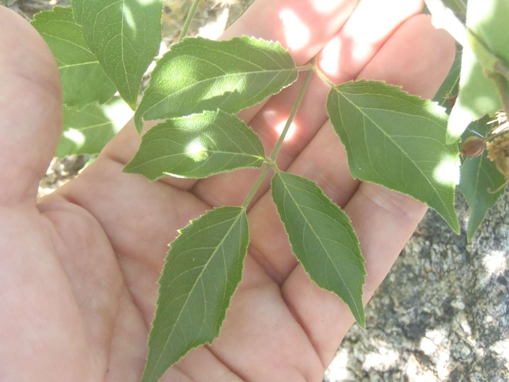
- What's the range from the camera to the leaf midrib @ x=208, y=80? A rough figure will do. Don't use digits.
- seven inches
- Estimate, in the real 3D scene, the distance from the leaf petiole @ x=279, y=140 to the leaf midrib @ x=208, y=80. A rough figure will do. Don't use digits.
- one inch
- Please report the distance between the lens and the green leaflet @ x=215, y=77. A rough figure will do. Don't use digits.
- seven inches
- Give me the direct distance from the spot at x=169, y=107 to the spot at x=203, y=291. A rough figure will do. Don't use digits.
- two inches
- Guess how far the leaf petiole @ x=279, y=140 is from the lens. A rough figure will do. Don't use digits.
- seven inches
